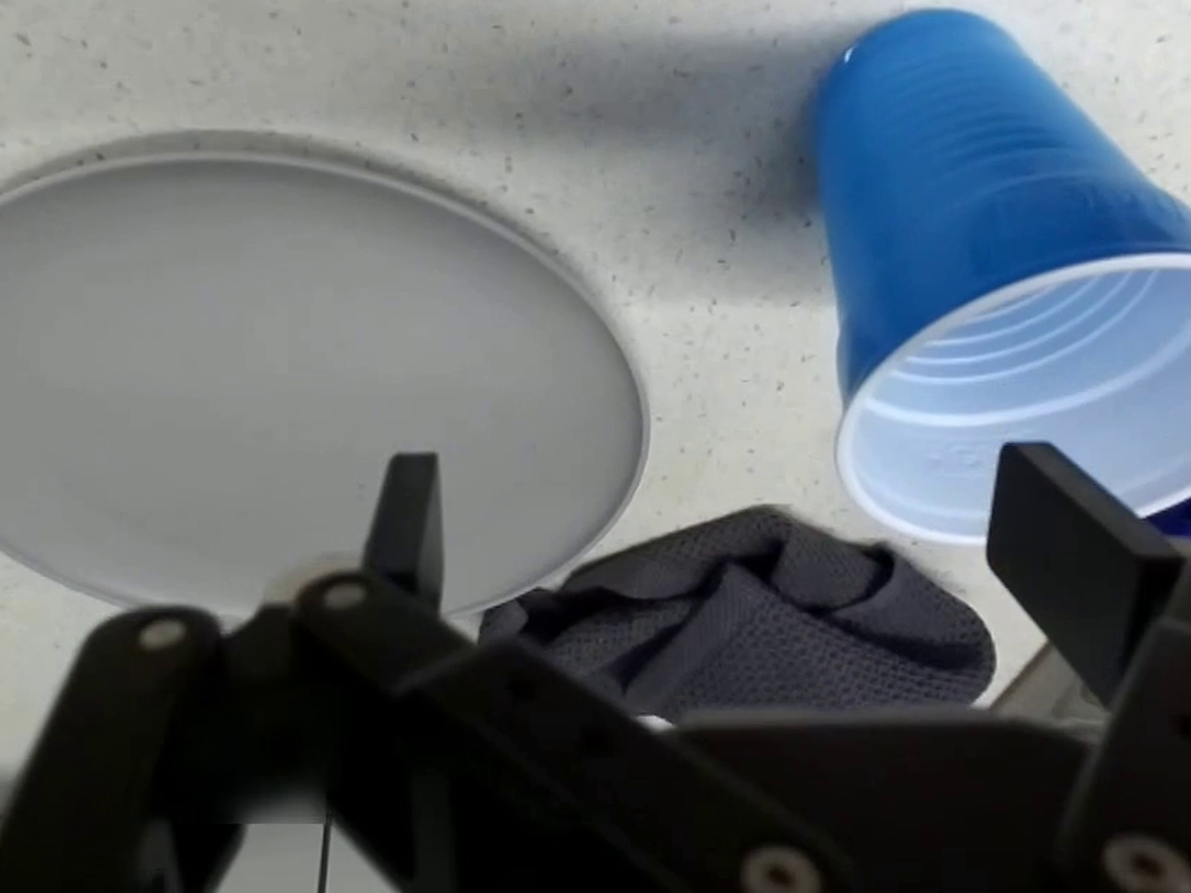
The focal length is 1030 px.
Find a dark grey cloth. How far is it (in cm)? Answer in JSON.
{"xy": [748, 612], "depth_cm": 43.5}
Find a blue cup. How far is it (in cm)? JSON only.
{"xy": [1061, 319], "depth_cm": 26.1}
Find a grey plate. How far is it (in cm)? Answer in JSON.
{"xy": [203, 326], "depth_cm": 34.2}
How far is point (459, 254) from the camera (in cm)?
32.2
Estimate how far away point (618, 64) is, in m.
0.28
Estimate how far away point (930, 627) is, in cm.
46.2
